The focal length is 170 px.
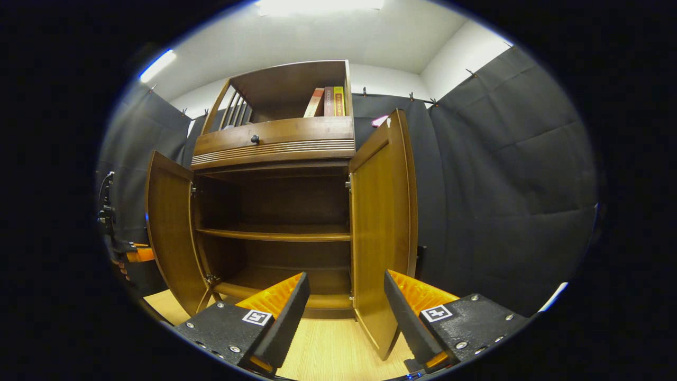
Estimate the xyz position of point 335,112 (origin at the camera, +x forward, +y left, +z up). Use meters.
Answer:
(0.637, 0.021, 0.393)

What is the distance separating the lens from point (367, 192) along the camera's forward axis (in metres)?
0.319

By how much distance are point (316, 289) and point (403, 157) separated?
0.697m

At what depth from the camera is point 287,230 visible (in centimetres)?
56.6

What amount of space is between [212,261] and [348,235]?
0.568 meters

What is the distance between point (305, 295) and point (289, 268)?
82.5 centimetres

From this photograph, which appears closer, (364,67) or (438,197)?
(438,197)

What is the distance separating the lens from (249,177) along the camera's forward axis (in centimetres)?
65.2

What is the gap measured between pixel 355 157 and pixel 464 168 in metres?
0.866

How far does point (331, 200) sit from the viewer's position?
2.741ft

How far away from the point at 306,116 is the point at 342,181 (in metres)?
0.394

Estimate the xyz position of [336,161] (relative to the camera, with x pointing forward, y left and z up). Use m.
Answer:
(0.487, 0.011, 0.110)

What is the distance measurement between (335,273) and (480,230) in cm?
85.0

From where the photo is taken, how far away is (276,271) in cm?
76.2

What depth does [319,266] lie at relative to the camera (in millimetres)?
838

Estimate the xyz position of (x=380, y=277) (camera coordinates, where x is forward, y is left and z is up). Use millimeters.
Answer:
(242, -65, -152)

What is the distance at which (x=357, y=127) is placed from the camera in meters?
1.026

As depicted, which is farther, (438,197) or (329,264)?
(438,197)

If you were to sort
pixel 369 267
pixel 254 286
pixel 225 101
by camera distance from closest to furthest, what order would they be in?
pixel 369 267, pixel 254 286, pixel 225 101

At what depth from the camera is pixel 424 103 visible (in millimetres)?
1117

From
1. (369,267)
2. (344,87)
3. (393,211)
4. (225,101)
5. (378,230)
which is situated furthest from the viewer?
(225,101)

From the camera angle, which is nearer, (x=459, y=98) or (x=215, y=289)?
(x=215, y=289)

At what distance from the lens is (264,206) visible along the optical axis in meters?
0.811
